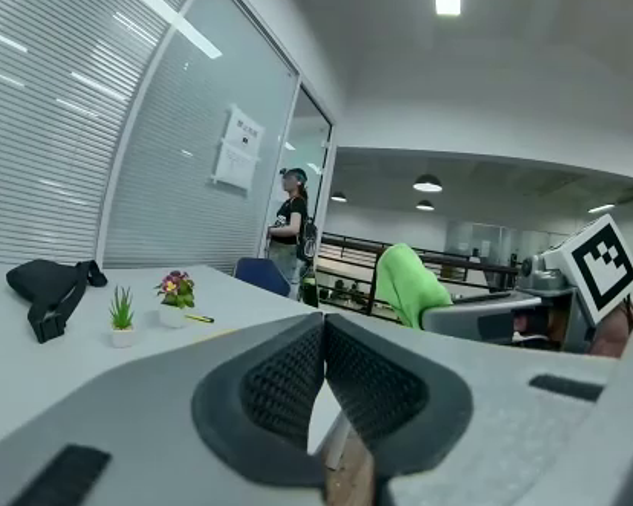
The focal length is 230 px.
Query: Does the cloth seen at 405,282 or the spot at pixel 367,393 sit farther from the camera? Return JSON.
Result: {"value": "cloth seen at 405,282"}
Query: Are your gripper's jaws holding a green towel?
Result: No, they aren't.
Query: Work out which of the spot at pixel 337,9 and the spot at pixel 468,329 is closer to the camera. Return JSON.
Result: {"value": "spot at pixel 468,329"}
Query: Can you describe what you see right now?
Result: Past my dark gripper jaws is a pale table with two small potted plants and a black bag, with a bright green cloth and a black-and-white square marker to the right, and a person standing by a glass partition in the background.
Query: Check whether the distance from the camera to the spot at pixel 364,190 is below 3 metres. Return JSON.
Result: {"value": false}
